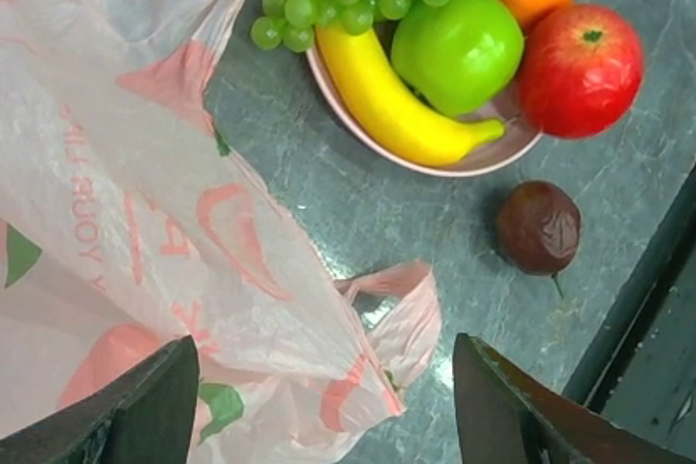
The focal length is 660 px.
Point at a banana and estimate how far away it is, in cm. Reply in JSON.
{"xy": [406, 125], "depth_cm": 40.7}
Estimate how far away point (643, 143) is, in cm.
51.9
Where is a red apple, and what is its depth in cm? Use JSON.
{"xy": [580, 73], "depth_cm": 39.2}
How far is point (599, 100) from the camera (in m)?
0.398
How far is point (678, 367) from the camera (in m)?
0.513
